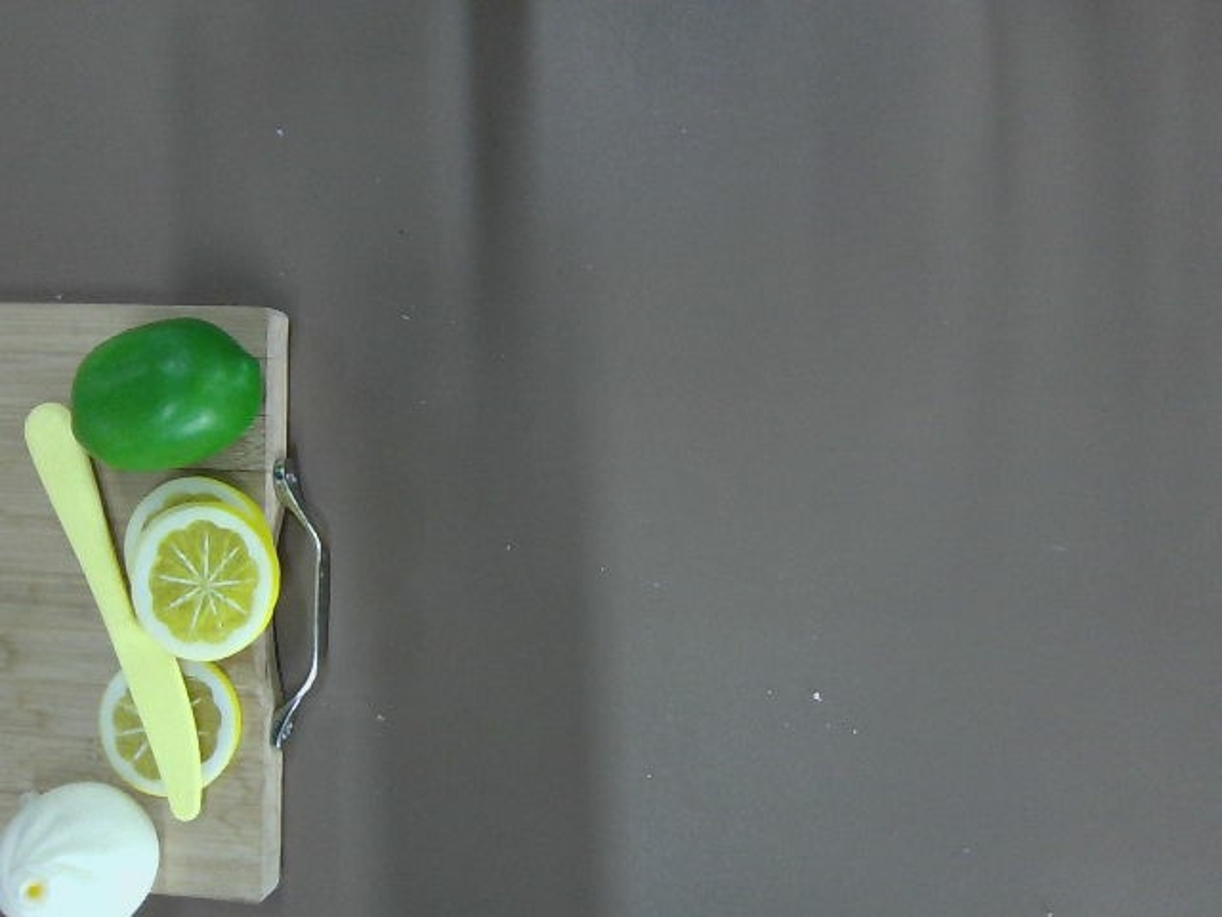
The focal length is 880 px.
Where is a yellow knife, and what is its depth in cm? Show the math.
Pixel: (107, 593)
Edges: (43, 406), (201, 805)
Apparent size = √((201 - 43)² + (805 - 406)²) = 429 px
Real size ≈ 16.9 cm
Distance = focal length × real size / apparent size = 880 × 16.9 / 429 = 34.7 cm
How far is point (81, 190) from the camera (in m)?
0.37
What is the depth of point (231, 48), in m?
0.36
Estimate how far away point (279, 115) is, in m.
0.36
